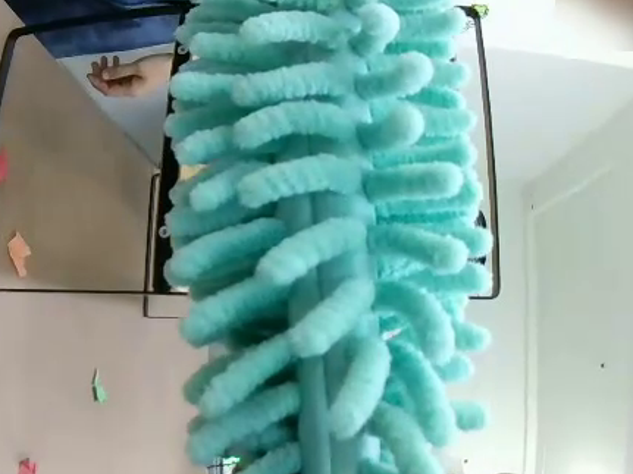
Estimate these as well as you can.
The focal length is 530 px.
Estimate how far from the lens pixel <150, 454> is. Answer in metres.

0.703

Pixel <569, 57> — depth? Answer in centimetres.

188.1

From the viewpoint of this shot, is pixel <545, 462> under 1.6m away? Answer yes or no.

no

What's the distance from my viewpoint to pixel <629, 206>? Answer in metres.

2.234

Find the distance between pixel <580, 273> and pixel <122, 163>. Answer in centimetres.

263.8

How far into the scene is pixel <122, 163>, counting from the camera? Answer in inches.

24.7

